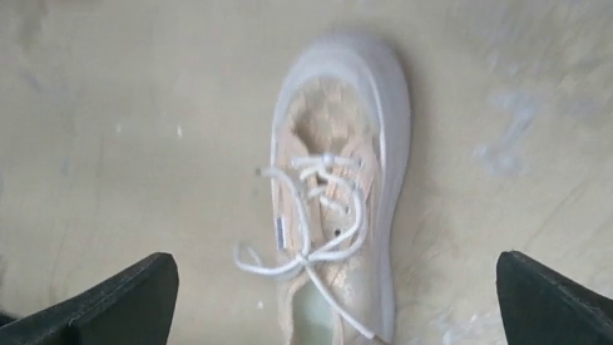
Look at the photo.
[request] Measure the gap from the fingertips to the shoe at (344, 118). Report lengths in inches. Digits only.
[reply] 9.0
